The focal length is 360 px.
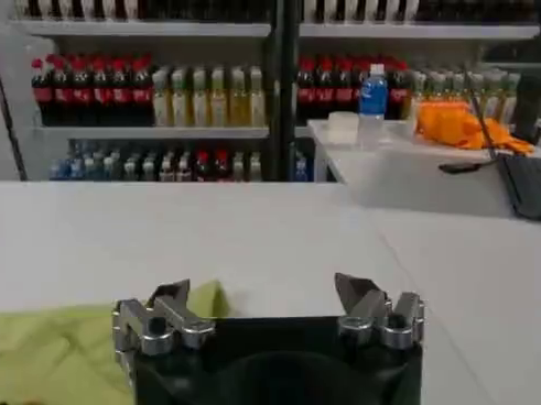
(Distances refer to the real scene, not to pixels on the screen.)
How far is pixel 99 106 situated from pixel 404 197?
45.65 inches

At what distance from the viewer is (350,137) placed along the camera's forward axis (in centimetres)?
105.4

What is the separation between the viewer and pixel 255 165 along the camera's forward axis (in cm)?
144.3

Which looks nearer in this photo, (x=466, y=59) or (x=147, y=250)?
(x=147, y=250)

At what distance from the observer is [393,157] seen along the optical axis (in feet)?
2.876

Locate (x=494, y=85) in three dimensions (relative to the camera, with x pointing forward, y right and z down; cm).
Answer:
(147.3, 89.4, -46.9)

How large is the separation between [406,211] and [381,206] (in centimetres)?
4.1

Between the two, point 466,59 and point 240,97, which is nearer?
point 240,97

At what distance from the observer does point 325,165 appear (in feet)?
4.113

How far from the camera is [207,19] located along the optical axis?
127.0 centimetres

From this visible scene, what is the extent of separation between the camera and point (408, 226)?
566mm

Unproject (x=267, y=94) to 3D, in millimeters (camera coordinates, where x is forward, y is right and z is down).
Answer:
(1338, -14, -401)

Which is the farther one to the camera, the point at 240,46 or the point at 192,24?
the point at 240,46

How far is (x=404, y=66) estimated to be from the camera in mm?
1439

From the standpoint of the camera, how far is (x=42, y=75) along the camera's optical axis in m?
1.250

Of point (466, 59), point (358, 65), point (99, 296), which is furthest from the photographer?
point (466, 59)

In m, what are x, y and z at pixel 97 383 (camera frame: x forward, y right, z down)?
(0.287, -0.144, 0.150)

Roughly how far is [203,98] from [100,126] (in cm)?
39.1

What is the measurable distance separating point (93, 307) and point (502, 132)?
1114 millimetres

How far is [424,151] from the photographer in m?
0.943

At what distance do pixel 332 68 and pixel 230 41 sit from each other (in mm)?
469

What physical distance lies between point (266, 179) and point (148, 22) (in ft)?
2.297

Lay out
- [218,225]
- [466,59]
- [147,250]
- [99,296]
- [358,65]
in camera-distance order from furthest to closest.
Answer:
[466,59] → [358,65] → [218,225] → [147,250] → [99,296]
